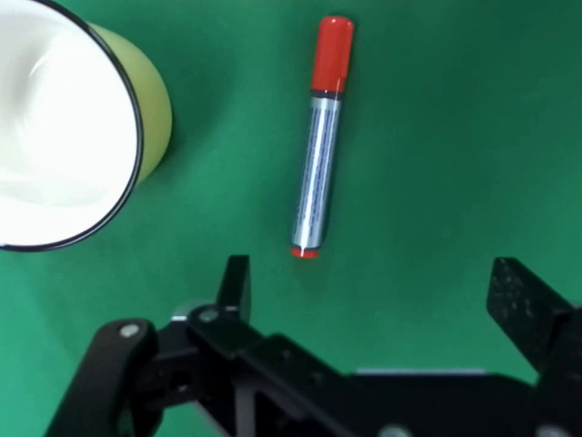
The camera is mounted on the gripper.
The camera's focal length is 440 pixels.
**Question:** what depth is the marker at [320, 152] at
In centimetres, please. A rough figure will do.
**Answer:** Approx. 24 centimetres

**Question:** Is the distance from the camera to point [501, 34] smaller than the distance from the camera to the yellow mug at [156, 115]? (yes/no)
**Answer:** No

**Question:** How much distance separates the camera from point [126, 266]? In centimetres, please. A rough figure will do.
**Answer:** Approx. 27 centimetres

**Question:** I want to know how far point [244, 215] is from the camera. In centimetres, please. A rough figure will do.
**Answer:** Approx. 26 centimetres

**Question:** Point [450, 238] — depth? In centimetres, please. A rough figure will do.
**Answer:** Approx. 28 centimetres

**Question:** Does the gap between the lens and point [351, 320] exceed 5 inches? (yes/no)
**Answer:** Yes

